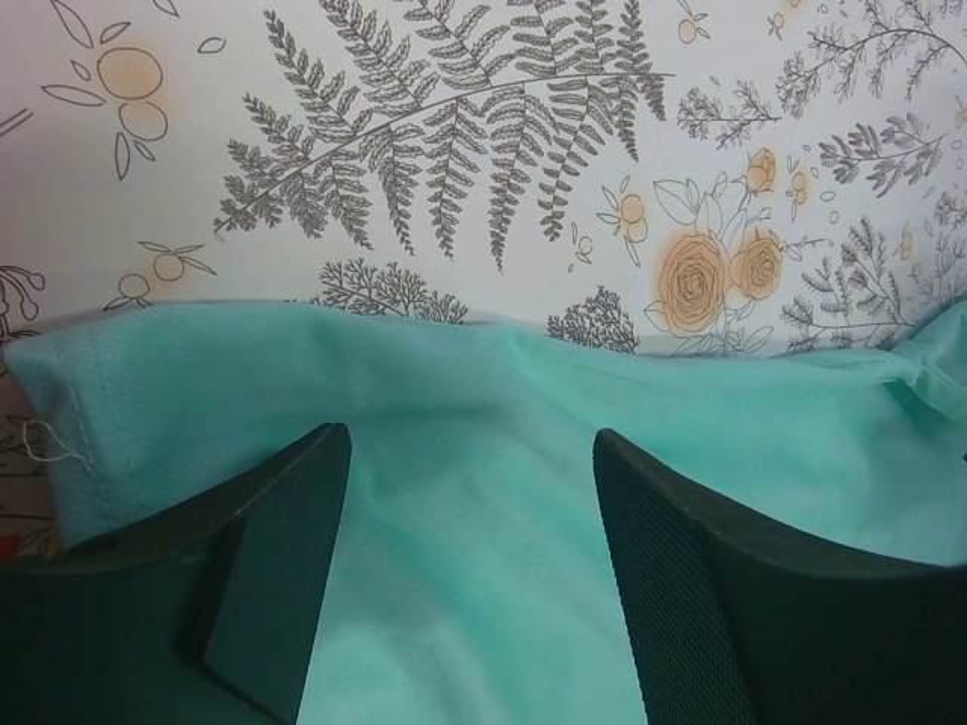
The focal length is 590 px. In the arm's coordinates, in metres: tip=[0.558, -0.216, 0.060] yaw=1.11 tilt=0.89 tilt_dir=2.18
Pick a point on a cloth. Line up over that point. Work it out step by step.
Cloth: pixel (454, 378)
Going straight down, the gripper lands at: (421, 420)
Gap right in the picture ≈ 0.009 m
Gap up in the picture ≈ 0.012 m
Picture right, in the arm's axes = (cos(yaw), sin(yaw)) = (cos(1.11), sin(1.11)) = (0.445, 0.896)
Picture up, in the arm's axes = (-sin(yaw), cos(yaw)) = (-0.896, 0.445)
Move = gap right · picture right + gap up · picture up = 0.009 · (0.445, 0.896) + 0.012 · (-0.896, 0.445) = (-0.007, 0.013) m
Target = tip + move = (0.558, -0.216) + (-0.007, 0.013) = (0.551, -0.203) m
Length of the move = √((-0.007)² + 0.013²) = 0.015 m
Already lined up (within 0.02 m)? 0.015 < 0.02, so yes
